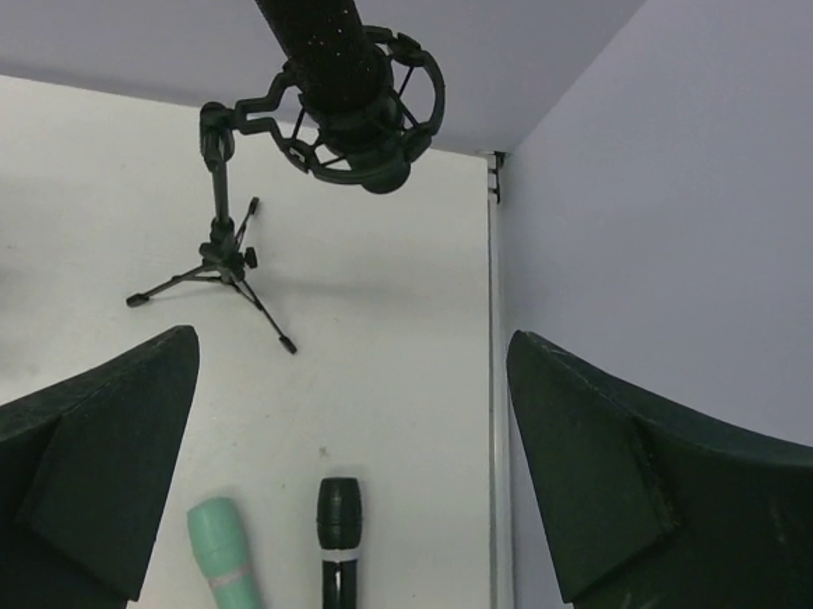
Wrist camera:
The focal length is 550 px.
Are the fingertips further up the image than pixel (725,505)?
Yes.
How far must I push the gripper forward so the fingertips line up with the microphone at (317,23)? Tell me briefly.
14.9 cm from the fingertips.
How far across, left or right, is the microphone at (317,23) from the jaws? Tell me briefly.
Something like 1.6 cm left.
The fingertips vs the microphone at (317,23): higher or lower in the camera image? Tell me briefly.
The fingertips are lower in the camera image.
